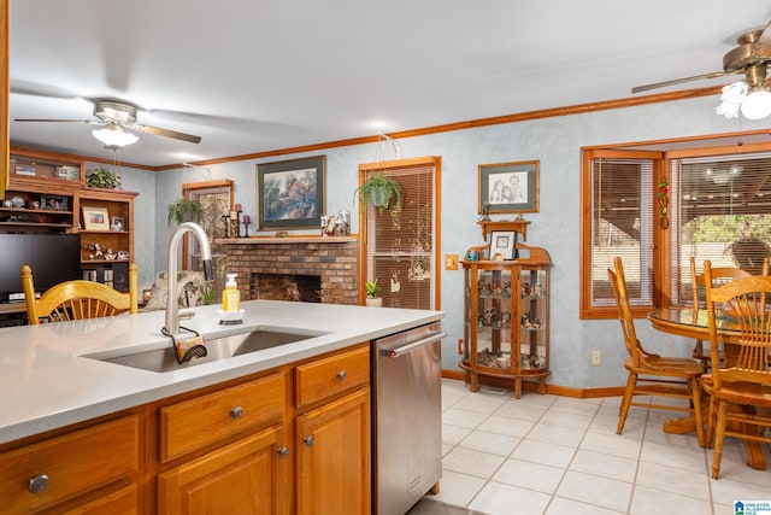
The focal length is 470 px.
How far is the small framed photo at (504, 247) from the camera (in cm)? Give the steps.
Opposite edges: (502, 231), (502, 260)
Actual span ≈ 27.2 cm
Span in the image = 260 − 231 = 29 px
Depth = focal length × actual span / span in the image = 470 × 27.2 / 29 = 440.8 cm
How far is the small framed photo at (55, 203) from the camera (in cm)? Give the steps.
Opposite edges: (39, 201), (69, 203)
Actual span ≈ 36.5 cm
Span in the image = √((69 − 39)² + (203 − 201)²) = 30 px
Depth = focal length × actual span / span in the image = 470 × 36.5 / 30 = 571.8 cm
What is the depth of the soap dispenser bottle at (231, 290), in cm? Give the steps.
Opposite edges: (231, 273), (231, 312)
Actual span ≈ 17.1 cm
Span in the image = 312 − 273 = 39 px
Depth = focal length × actual span / span in the image = 470 × 17.1 / 39 = 206.1 cm
